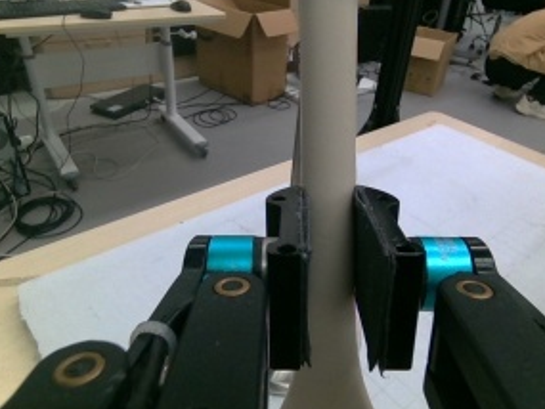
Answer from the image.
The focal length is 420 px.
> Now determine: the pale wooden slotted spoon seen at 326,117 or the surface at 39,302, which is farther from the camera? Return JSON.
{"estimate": "surface at 39,302"}
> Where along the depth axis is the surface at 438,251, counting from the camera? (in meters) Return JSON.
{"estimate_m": 0.079}
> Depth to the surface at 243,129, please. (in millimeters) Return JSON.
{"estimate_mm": 2265}
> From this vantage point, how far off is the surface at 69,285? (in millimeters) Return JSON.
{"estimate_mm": 444}
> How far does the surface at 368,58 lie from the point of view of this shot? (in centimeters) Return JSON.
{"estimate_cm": 330.9}
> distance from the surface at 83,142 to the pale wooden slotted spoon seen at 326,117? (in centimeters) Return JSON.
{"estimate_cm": 215.3}
